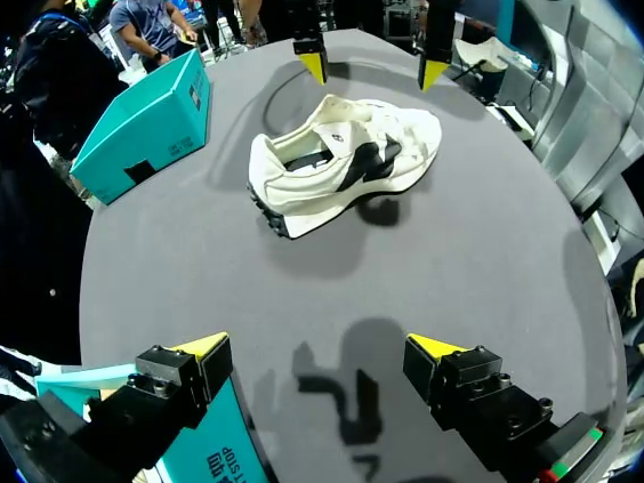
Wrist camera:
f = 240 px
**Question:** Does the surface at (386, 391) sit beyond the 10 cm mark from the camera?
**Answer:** Yes

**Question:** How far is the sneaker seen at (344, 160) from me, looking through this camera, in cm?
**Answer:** 24.0 cm

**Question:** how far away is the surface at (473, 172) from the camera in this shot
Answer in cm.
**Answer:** 31.6 cm

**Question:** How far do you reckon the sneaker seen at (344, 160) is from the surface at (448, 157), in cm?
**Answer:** 21.0 cm

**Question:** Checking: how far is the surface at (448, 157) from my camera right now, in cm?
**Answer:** 33.5 cm

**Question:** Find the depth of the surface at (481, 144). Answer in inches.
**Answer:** 13.6 in

